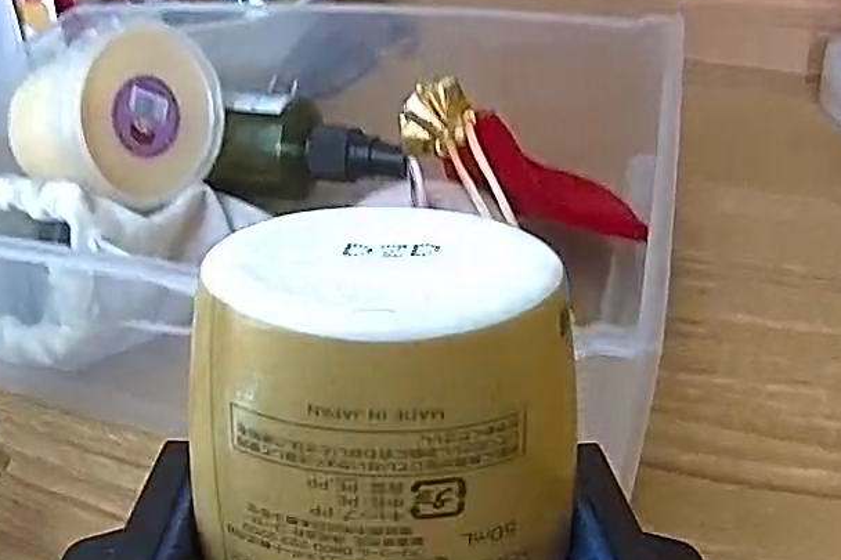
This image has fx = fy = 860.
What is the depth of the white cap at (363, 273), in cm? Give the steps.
Physical size ≈ 4.1 cm
Opposite edges: (199, 273), (562, 273)
Size in pixels = 562 - 199 = 363 px
Depth = focal length · physical size / size in pixels = 860 · 4.1 / 363 = 9.7 cm
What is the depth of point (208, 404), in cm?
9.5
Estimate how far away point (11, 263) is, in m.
0.217
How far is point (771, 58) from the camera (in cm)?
39.1
